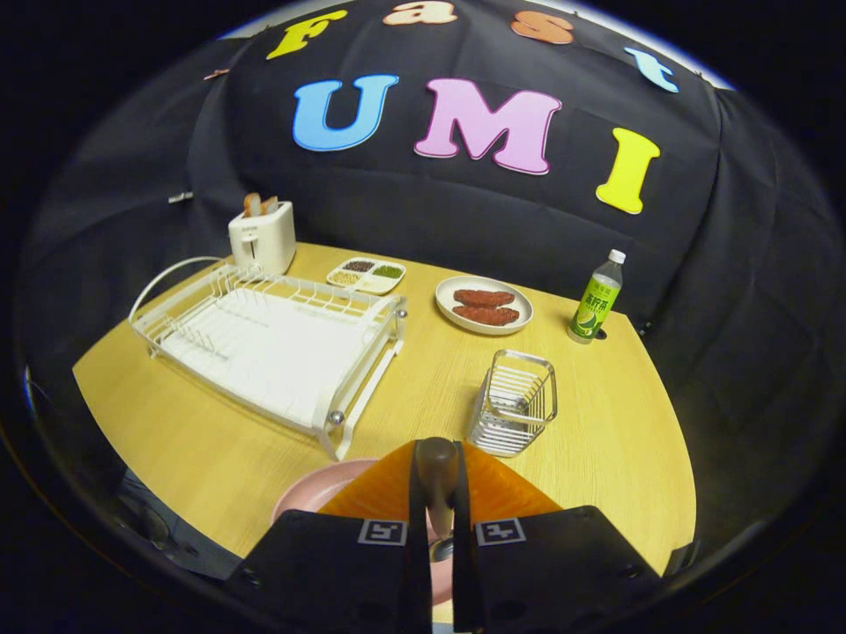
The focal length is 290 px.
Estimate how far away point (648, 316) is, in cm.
80.2
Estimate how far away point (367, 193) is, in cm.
65.7
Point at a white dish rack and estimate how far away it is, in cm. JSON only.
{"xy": [287, 340], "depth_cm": 39.7}
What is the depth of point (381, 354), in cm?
41.1
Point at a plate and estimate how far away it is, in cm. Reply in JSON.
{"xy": [459, 283], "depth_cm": 60.6}
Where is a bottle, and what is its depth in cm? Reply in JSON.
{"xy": [604, 284], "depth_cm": 44.4}
